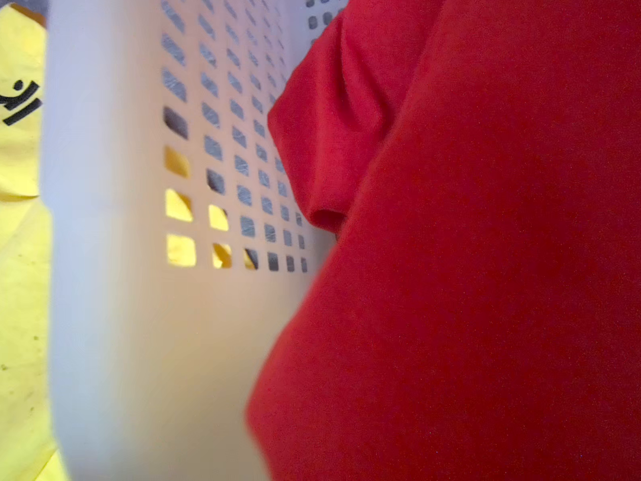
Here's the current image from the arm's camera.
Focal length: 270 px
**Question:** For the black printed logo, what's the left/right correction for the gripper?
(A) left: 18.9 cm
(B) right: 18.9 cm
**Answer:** (A) left: 18.9 cm

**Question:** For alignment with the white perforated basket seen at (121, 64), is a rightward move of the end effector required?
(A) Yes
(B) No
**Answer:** (B) No

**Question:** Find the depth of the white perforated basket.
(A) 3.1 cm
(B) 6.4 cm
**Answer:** (B) 6.4 cm

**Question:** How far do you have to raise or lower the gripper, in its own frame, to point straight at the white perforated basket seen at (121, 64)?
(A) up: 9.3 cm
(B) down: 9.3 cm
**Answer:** (A) up: 9.3 cm

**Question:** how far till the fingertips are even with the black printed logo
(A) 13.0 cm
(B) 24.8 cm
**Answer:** (A) 13.0 cm

